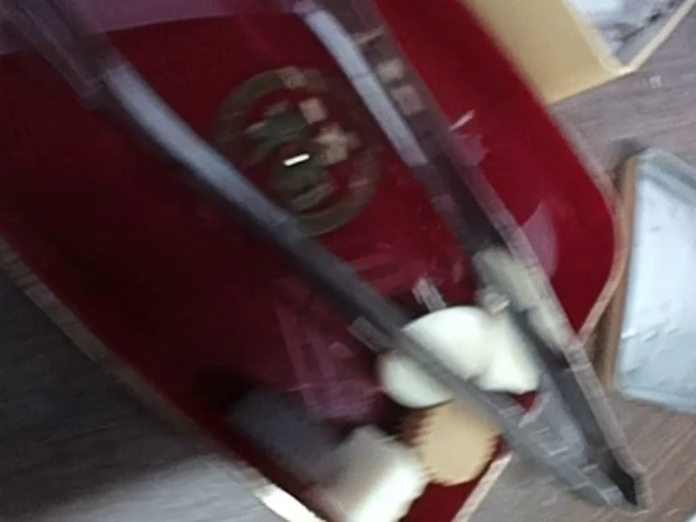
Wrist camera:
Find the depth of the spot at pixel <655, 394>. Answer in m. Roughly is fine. 0.24
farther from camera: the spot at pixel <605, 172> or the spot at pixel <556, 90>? spot at pixel <605, 172>
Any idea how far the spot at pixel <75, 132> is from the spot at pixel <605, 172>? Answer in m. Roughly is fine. 0.22
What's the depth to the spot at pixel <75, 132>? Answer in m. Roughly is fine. 0.15
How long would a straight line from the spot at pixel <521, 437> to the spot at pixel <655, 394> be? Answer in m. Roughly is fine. 0.12
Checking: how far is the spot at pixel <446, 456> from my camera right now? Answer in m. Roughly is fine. 0.17
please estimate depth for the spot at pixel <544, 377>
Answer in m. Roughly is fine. 0.17
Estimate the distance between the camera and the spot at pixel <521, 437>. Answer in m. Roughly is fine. 0.16
